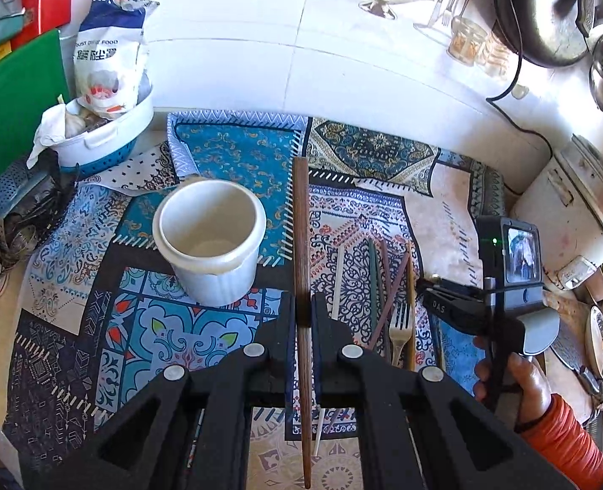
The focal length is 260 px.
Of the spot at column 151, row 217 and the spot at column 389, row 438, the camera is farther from the spot at column 151, row 217.
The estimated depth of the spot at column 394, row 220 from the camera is 37 cm.
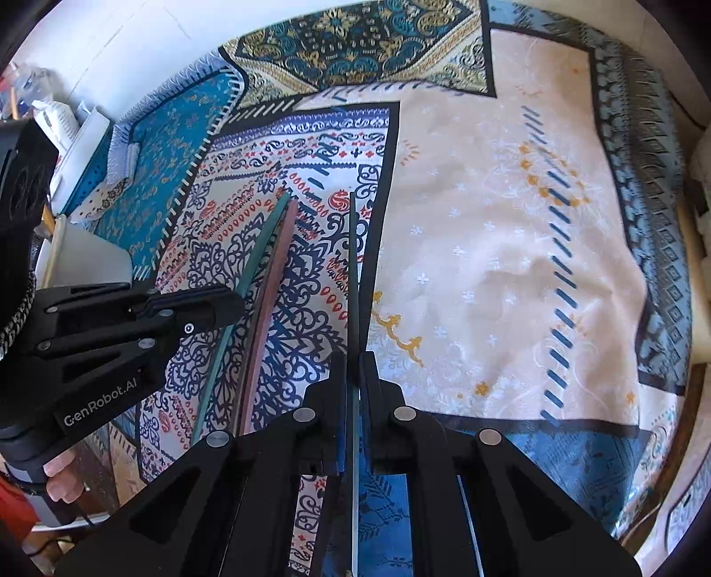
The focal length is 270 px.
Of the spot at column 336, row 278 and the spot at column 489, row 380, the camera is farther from the spot at column 336, row 278.
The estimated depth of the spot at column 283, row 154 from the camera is 18 cm.
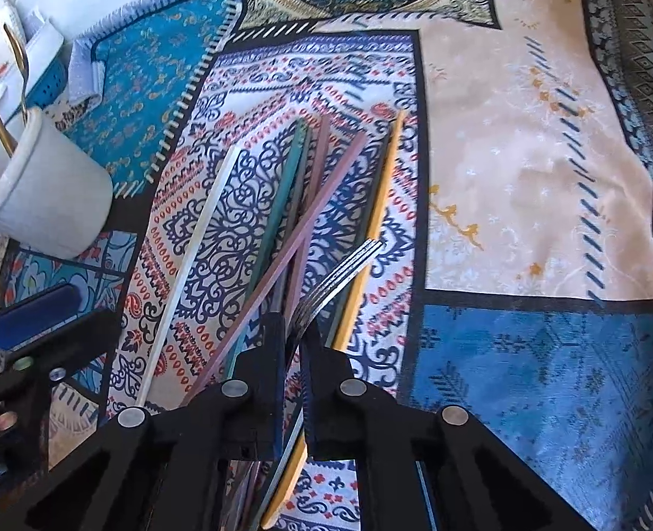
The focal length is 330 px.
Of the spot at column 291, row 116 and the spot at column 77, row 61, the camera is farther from the spot at column 77, row 61.
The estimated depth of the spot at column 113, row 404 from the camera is 16 cm.
